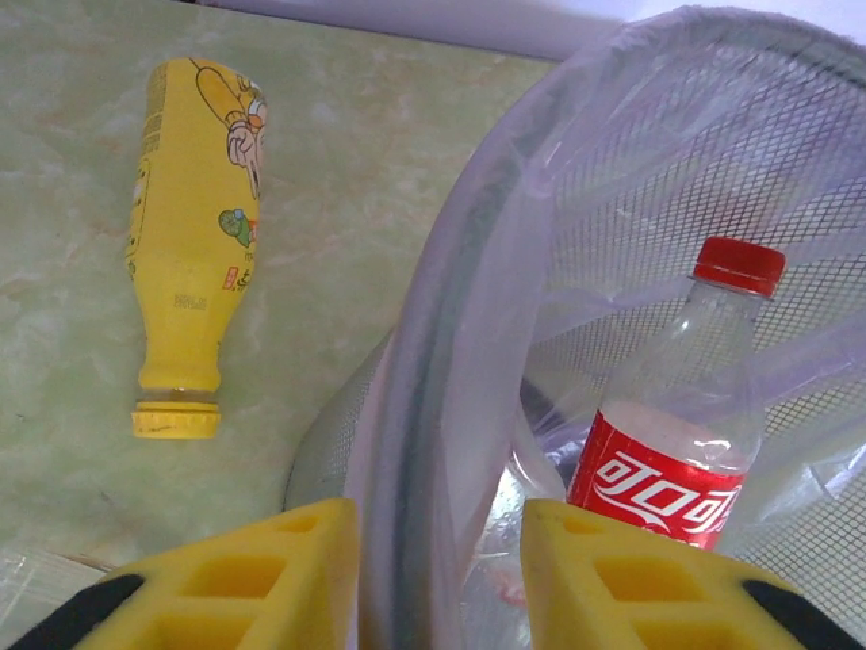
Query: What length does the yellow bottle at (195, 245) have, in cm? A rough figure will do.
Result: 21 centimetres
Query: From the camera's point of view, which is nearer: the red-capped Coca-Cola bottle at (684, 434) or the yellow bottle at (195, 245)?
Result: the red-capped Coca-Cola bottle
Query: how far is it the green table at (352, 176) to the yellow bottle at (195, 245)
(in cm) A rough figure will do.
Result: 15 centimetres
